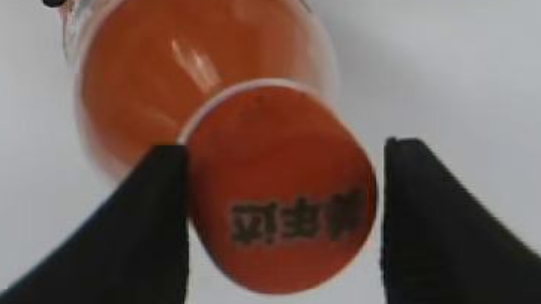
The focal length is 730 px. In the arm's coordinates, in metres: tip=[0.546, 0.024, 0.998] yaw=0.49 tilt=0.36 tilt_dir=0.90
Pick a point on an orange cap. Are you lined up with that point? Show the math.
Orange cap: at (279, 208)
Where the gripper would land: (291, 199)
Error right in the image ~ -0.006 m
Error up in the image ~ 0.004 m
Image right, in the arm's axes = (cos(yaw), sin(yaw)) = (cos(0.49), sin(0.49)) = (0.882, 0.471)
Image up, in the arm's axes = (-sin(yaw), cos(yaw)) = (-0.471, 0.882)
Move = error right * image right + error up * image up = -0.006 * (0.882, 0.471) + 0.004 * (-0.471, 0.882) = (-0.007, 0.001) m
Goal = tip + move = (0.546, 0.024) + (-0.007, 0.001) = (0.539, 0.025) m
Distance to move = sqrt((-0.007)**2 + 0.001**2) = 0.007 m
Lined up (within 0.02 m)? 0.007 < 0.02, so yes
